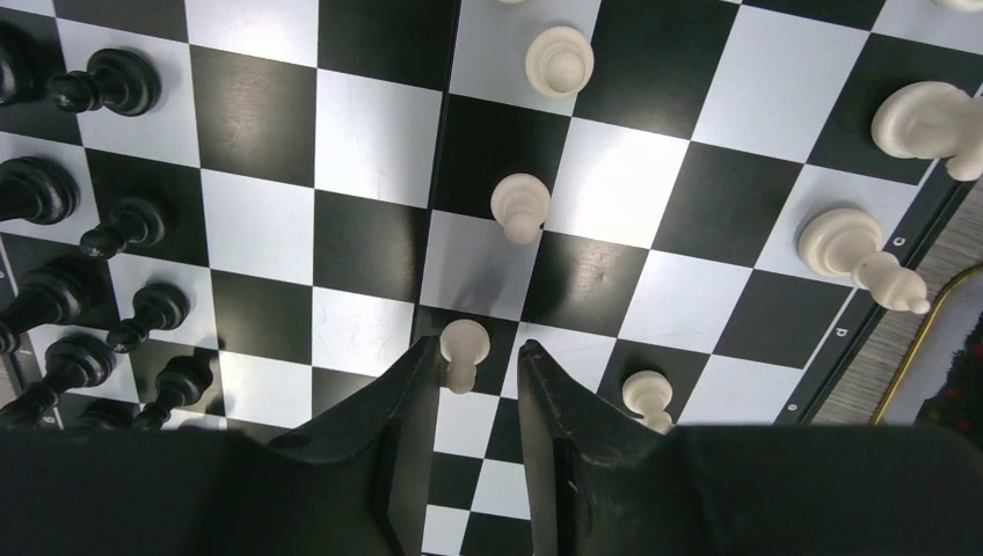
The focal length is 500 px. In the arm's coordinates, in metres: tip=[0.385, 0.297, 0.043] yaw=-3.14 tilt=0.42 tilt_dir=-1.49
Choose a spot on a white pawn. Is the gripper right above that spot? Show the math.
White pawn: at (464, 349)
Spot straight below the gripper: (476, 336)
Offset right in the image: about -0.003 m
Offset up in the image: about -0.003 m
Image right, in the arm's axes = (cos(yaw), sin(yaw)) = (cos(-3.14), sin(-3.14)) = (-1.000, -0.002)
Image up, in the arm's axes = (-sin(yaw), cos(yaw)) = (0.002, -1.000)
Move = offset right * image right + offset up * image up = -0.003 * (-1.000, -0.002) + (-0.003) * (0.002, -1.000) = (0.003, 0.003) m
New position = tip + move = (0.385, 0.297) + (0.003, 0.003) = (0.388, 0.300) m
Length of the move = sqrt(0.003^2 + 0.003^2) = 0.004 m
Lined up (within 0.02 m)? 0.004 < 0.02, so yes
